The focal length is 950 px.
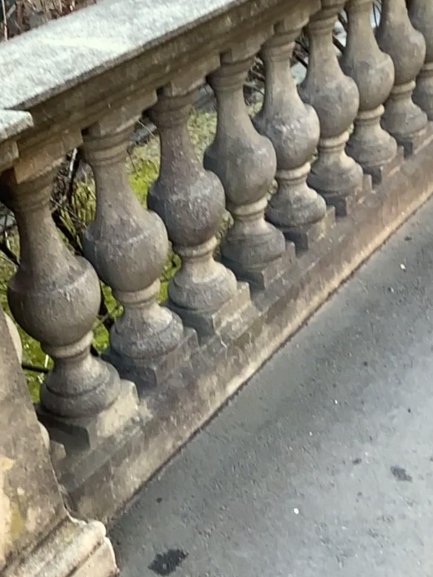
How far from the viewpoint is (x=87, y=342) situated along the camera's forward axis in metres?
2.21

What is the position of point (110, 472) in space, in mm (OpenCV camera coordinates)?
(-246, 426, 2212)

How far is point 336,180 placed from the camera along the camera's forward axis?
2989mm

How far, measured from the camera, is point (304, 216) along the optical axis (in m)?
2.82

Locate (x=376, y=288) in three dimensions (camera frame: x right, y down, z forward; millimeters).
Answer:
(499, -1, 2998)

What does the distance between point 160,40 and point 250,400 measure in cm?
103

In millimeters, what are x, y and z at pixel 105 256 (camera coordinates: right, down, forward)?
(-252, -72, 2162)

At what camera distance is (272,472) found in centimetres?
230

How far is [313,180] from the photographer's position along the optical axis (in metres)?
2.88

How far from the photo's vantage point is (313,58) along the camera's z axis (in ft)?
9.17

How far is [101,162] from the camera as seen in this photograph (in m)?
2.03

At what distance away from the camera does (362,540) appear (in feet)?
6.81

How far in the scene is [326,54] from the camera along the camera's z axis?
284cm
